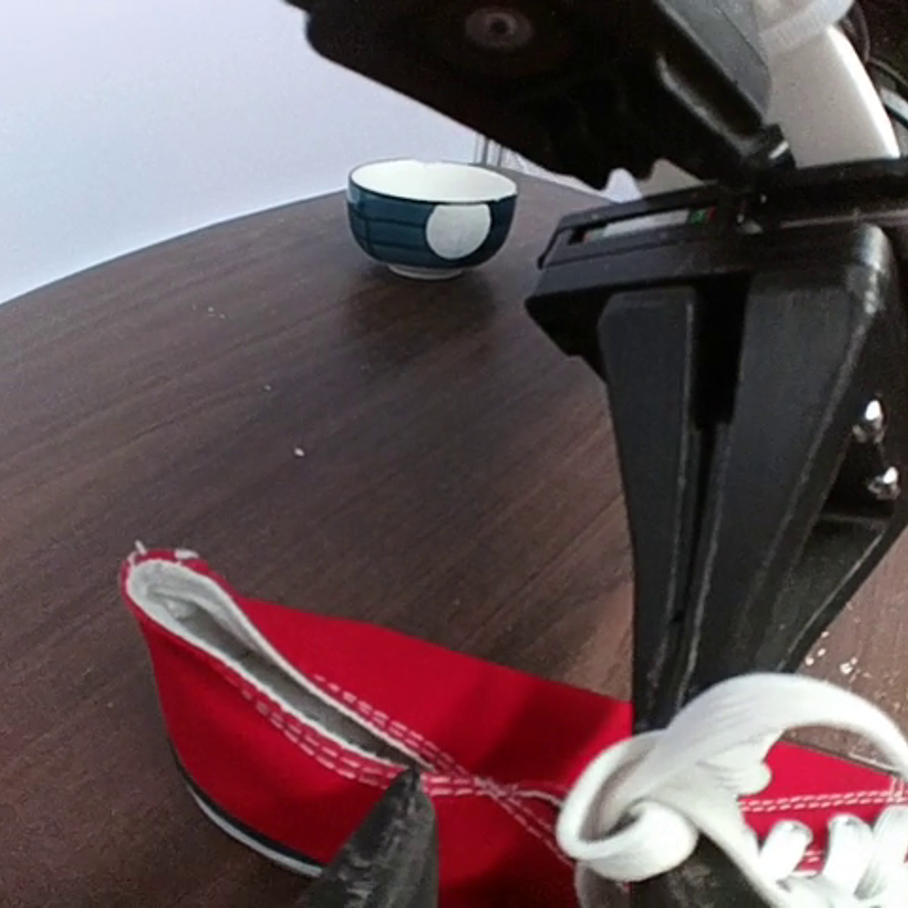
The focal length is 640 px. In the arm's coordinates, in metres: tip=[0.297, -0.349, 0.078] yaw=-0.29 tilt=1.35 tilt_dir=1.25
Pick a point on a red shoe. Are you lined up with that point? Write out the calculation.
Red shoe: at (297, 710)
Going straight down, the gripper lands at: (528, 818)
Gap right in the image ≈ -0.042 m
Gap up in the image ≈ 0.015 m
Image right, in the arm's axes = (cos(yaw), sin(yaw)) = (cos(-0.29), sin(-0.29)) = (0.958, -0.286)
Image up, in the arm's axes = (-sin(yaw), cos(yaw)) = (0.286, 0.958)
Move = gap right × image right + gap up × image up = -0.042 × (0.958, -0.286) + 0.015 × (0.286, 0.958) = (-0.036, 0.026) m
New position = tip + move = (0.297, -0.349) + (-0.036, 0.026) = (0.261, -0.323) m
Distance to move = √((-0.036)² + 0.026²) = 0.044 m
Lined up (within 0.02 m)? 0.044 ≥ 0.02, so no
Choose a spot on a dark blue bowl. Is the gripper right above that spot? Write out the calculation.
Dark blue bowl: at (432, 222)
Going straight down, the gripper lands at: (528, 818)
Gap right in the image ≈ -0.060 m
Gap up in the image ≈ 0.327 m
Image right, in the arm's axes = (cos(yaw), sin(yaw)) = (cos(-0.29), sin(-0.29)) = (0.958, -0.286)
Image up, in the arm's axes = (-sin(yaw), cos(yaw)) = (0.286, 0.958)
Move = gap right × image right + gap up × image up = -0.060 × (0.958, -0.286) + 0.327 × (0.286, 0.958) = (0.036, 0.330) m
New position = tip + move = (0.297, -0.349) + (0.036, 0.330) = (0.333, -0.019) m
Distance to move = √(0.036² + 0.330²) = 0.332 m
Lined up (within 0.02 m)? 0.332 ≥ 0.02, so no
